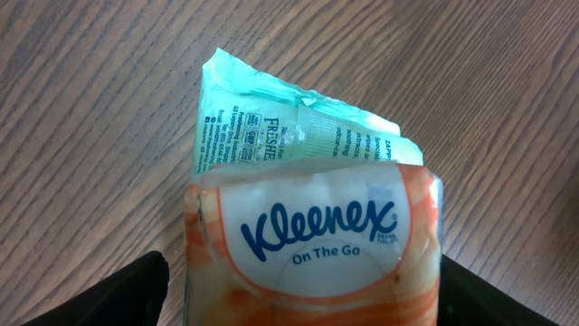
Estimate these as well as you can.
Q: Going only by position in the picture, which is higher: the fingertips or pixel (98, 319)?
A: the fingertips
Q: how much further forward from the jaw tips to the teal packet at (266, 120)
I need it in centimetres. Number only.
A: 1.0
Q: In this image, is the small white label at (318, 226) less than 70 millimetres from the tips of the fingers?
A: yes
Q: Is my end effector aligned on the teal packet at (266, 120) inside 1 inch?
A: no
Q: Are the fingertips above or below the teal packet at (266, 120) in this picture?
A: below
